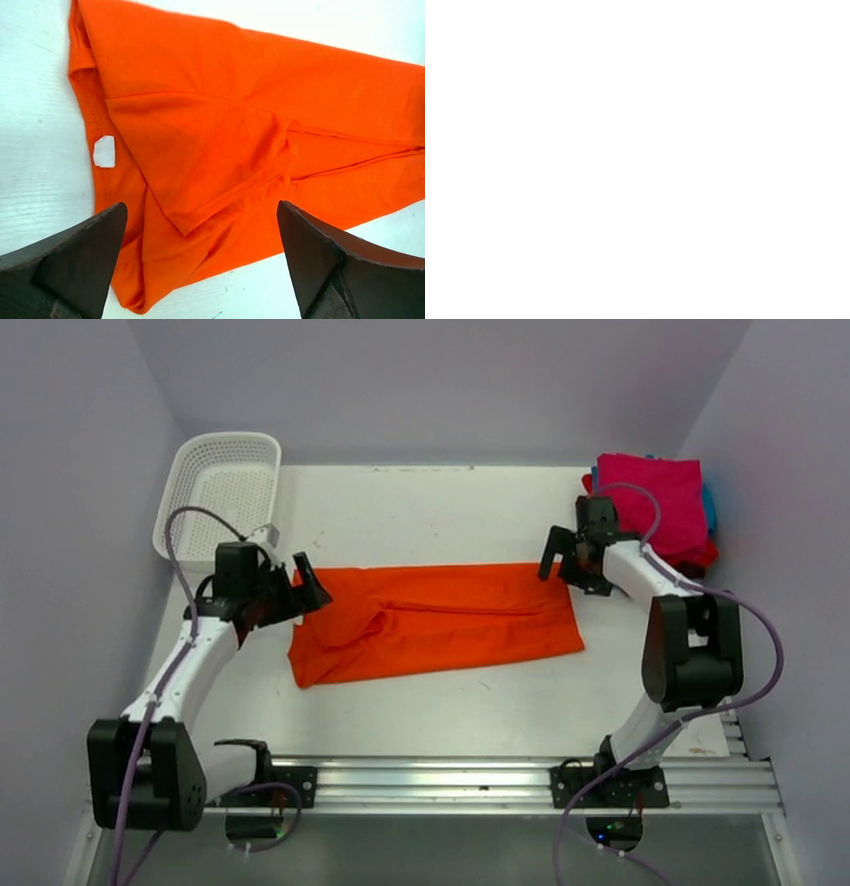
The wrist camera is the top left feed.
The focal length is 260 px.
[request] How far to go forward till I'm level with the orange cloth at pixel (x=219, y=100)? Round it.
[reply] 0.13 m
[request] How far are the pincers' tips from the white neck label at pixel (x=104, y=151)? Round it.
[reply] 0.12 m
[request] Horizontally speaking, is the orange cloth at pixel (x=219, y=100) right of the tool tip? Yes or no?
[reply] yes
